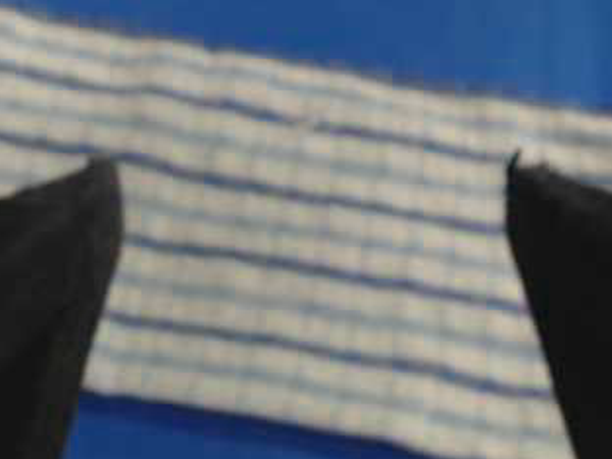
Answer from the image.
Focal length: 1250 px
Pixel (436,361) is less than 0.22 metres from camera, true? no
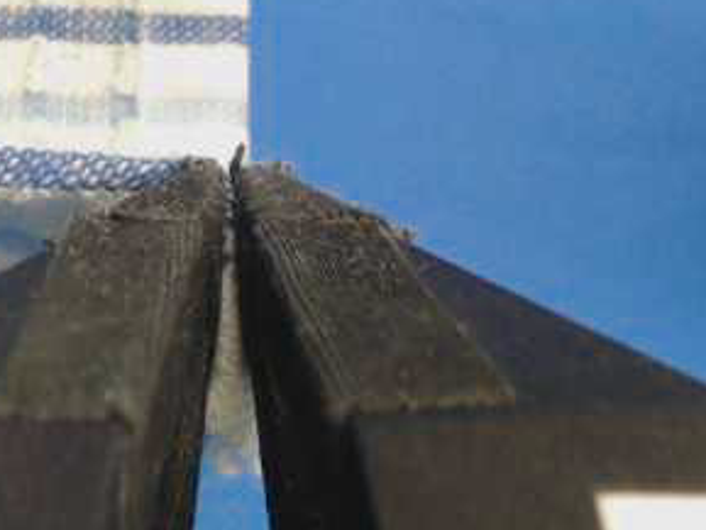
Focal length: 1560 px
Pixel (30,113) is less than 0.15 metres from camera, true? no
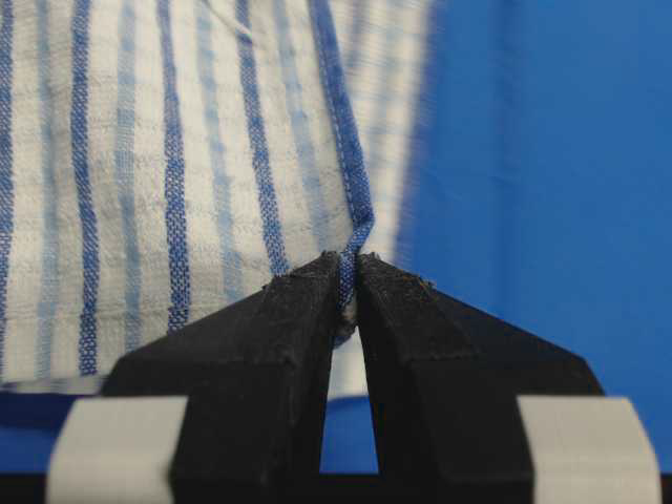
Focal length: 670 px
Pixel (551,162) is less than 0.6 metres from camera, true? yes
